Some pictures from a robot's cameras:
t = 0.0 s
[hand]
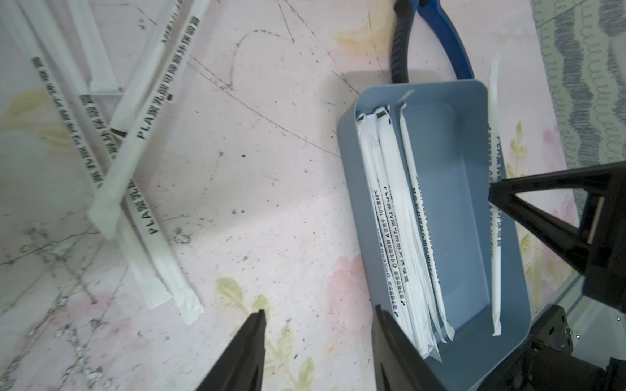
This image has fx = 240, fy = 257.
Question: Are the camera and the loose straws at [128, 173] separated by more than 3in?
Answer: Yes.

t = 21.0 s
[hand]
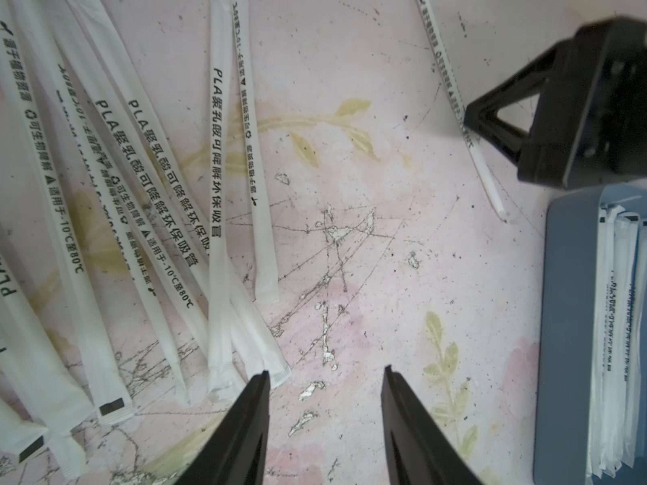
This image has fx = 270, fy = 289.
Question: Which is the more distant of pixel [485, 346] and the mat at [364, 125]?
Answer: Pixel [485, 346].

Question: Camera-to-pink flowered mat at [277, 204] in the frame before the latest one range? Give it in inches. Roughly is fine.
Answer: ~8in.

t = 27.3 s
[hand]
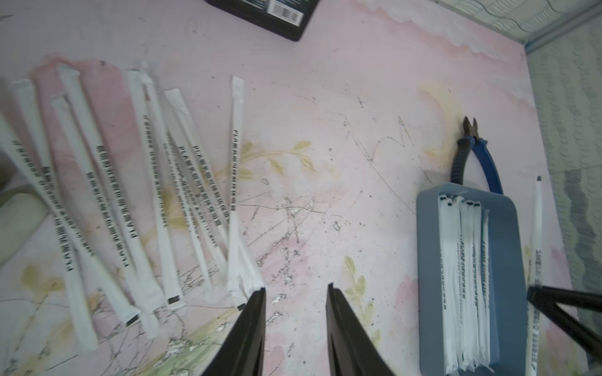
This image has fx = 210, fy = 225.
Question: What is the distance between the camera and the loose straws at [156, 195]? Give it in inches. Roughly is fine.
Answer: ~9in.

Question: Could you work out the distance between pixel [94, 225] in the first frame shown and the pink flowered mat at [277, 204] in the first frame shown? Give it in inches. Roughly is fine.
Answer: ~5in.

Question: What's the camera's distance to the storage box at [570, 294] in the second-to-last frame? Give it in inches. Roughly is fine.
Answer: ~9in.

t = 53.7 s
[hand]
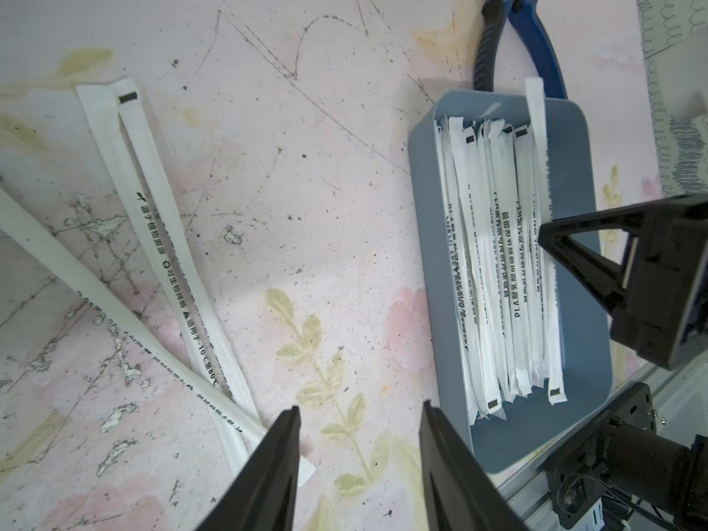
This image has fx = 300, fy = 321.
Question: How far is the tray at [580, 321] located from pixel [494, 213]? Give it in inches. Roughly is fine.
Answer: ~6in.

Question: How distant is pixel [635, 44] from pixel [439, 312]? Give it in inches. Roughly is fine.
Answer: ~19in.

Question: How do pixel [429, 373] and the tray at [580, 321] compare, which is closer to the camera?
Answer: Pixel [429, 373].

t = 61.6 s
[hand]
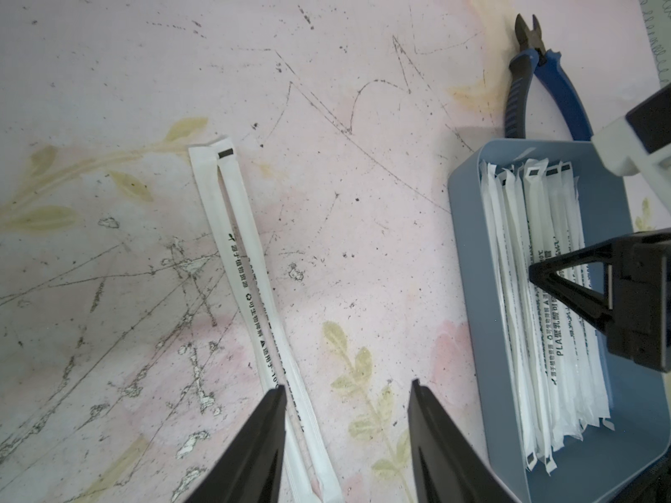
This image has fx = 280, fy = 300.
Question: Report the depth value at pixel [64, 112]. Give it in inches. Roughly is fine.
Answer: ~7in.

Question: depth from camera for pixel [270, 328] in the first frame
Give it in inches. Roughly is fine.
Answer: ~8in.

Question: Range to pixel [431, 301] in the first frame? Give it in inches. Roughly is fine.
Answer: ~10in.

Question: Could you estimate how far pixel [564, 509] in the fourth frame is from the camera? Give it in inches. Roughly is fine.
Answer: ~12in.

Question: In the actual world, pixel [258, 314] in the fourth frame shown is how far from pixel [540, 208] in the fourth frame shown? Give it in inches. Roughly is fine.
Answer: ~11in.

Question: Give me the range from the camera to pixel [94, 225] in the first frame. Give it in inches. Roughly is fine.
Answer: ~6in.

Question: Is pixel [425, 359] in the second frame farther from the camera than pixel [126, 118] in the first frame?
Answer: Yes.

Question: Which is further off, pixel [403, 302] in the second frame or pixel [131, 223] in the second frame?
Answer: Pixel [403, 302] in the second frame.

